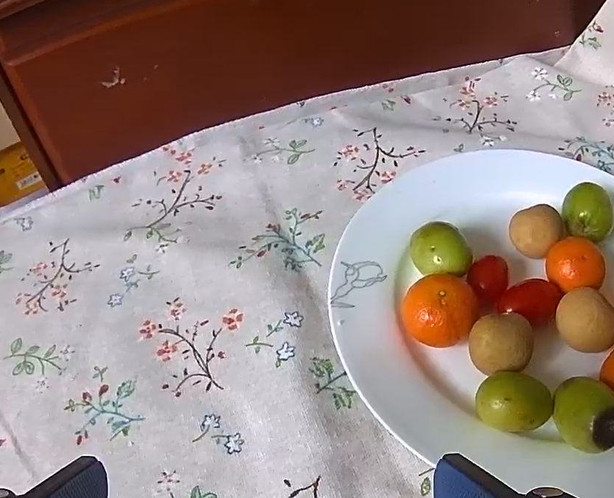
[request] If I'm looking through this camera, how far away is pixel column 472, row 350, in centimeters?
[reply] Approximately 21.6 centimeters.
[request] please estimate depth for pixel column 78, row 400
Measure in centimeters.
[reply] Close to 24.5 centimeters.
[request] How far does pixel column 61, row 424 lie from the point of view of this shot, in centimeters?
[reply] Approximately 23.7 centimeters.
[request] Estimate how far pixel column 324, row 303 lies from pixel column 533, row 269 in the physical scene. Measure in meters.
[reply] My estimate is 0.106 meters.
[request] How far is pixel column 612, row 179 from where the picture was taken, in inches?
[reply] 11.2 inches or so.
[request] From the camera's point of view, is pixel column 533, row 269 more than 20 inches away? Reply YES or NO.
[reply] NO
